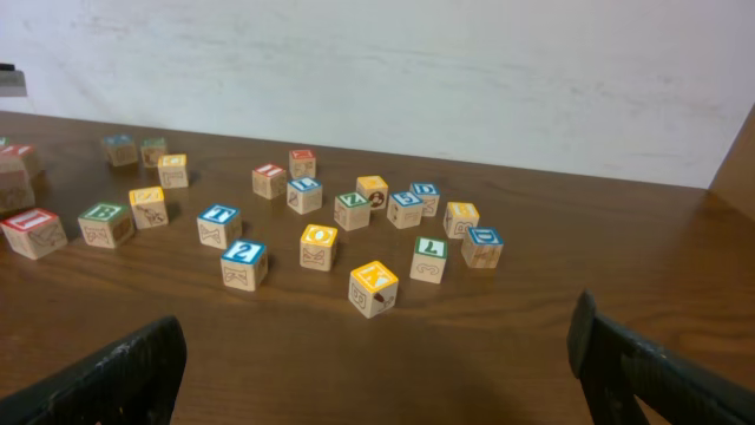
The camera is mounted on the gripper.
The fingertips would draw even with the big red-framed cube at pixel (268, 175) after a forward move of 354 mm.
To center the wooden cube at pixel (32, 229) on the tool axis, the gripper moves 295 mm left and 79 mm down.
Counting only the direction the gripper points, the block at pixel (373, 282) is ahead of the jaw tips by 186 mm.
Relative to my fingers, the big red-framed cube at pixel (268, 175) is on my left.
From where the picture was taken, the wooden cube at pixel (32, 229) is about 326 mm away.
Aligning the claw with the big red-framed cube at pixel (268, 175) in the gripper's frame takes 126 mm left and 77 mm down.
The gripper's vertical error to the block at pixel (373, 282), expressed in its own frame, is 110 mm down.
